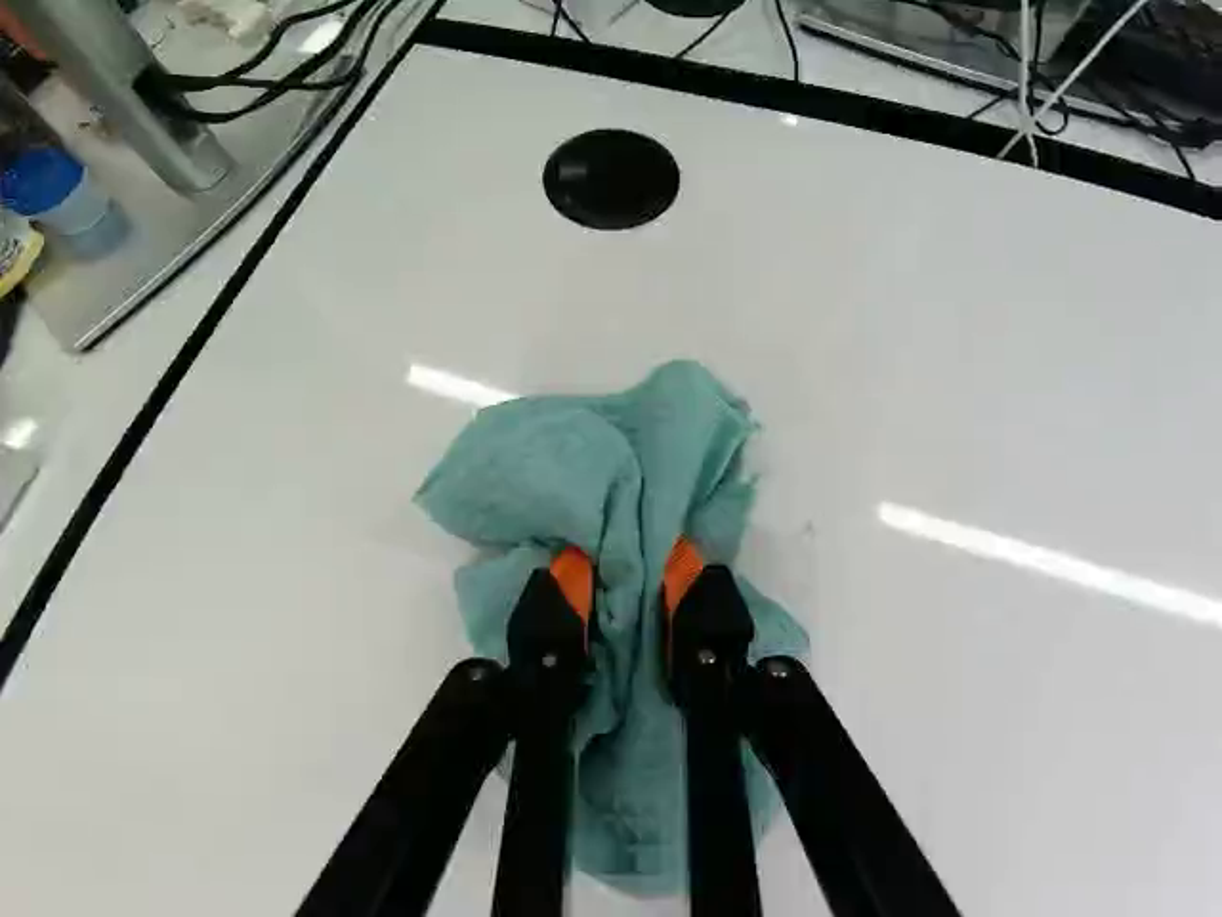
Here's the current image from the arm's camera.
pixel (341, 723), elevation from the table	0.0cm
